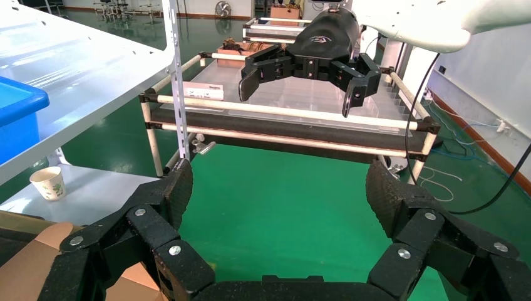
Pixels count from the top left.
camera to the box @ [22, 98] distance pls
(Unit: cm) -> 29.2 cm
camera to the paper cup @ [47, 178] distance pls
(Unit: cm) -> 74.8 cm
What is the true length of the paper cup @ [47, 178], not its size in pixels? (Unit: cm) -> 9.1 cm
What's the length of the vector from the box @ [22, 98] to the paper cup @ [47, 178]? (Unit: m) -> 0.585 m
